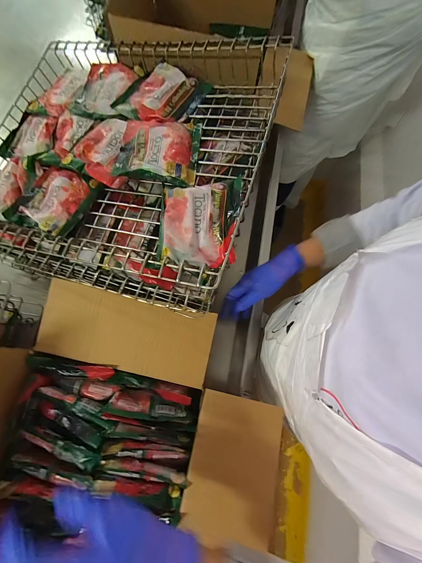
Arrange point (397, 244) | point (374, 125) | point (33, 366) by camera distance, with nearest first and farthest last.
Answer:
point (397, 244) < point (33, 366) < point (374, 125)

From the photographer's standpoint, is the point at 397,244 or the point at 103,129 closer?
the point at 397,244

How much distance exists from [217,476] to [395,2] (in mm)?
957

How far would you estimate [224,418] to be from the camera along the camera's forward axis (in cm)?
37.9

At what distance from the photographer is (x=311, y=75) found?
0.643 meters

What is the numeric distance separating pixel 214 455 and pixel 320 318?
280 mm

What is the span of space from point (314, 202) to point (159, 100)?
4.097ft

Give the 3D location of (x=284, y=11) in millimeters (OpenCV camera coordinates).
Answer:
(248, -910, 817)

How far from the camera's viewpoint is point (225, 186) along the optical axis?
0.364 m

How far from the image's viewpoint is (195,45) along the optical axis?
44.6cm

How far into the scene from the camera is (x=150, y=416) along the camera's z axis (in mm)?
384

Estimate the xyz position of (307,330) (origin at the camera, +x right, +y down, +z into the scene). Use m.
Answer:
(0.107, 0.055, 0.263)

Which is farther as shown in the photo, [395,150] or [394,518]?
[395,150]

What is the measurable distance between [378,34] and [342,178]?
87.6cm

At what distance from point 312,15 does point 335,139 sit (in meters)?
0.338

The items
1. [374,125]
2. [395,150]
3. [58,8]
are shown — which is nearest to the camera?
[58,8]

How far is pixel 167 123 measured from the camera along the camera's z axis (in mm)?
418

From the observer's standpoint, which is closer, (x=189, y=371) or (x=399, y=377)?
(x=399, y=377)

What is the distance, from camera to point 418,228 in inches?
8.25

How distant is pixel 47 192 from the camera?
1.358 ft

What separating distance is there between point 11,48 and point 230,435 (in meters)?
1.243

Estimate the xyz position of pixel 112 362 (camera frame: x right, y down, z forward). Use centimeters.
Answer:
(-16.6, 13.7, 40.0)

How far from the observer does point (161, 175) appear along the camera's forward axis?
377mm
